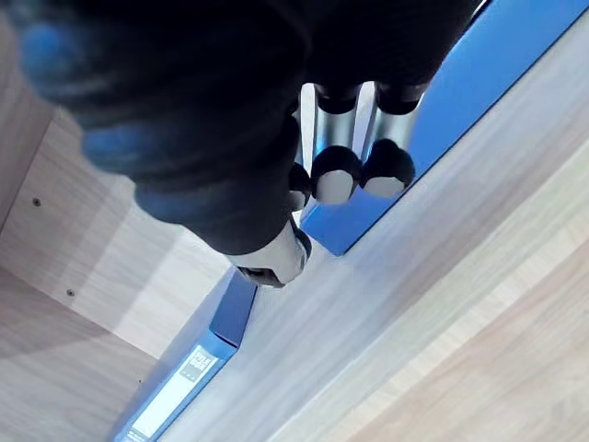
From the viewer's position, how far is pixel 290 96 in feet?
0.198

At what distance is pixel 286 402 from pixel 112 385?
42.5cm

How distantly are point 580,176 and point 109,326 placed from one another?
0.620 meters

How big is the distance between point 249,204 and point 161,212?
2.1 centimetres

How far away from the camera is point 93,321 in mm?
499

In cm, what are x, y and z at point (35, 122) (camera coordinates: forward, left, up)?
(36.6, 34.0, 14.9)

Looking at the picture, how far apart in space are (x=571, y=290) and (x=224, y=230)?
11.9cm

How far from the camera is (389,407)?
0.113 m

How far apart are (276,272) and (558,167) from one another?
10.2 centimetres

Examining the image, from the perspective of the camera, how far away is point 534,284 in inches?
3.73

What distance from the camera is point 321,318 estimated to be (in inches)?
7.12

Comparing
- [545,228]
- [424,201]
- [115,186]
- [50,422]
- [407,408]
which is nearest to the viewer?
[545,228]

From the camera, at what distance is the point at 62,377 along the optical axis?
0.393m

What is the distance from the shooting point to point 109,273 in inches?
18.72

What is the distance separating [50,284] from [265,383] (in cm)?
50.1

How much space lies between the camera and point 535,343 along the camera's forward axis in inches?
3.97

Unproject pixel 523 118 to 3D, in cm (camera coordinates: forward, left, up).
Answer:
(13.6, -11.8, 5.7)

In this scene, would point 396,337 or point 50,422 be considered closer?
point 396,337

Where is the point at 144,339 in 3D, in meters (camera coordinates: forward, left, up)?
(0.511, 0.264, -0.197)

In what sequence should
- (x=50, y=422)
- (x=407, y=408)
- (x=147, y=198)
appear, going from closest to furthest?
(x=147, y=198), (x=407, y=408), (x=50, y=422)

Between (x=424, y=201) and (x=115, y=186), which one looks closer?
(x=424, y=201)

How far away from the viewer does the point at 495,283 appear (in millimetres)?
96

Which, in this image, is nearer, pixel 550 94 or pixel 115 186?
pixel 550 94
